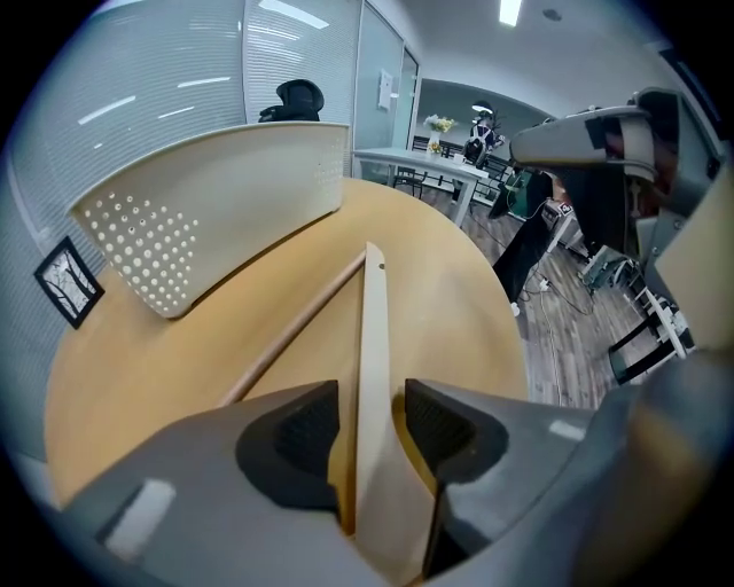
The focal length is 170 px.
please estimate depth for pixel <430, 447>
68 millimeters
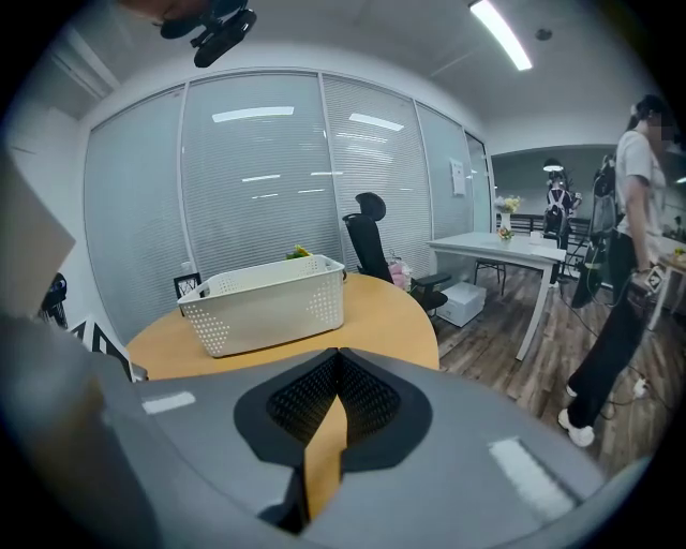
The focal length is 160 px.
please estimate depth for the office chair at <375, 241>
778 millimeters
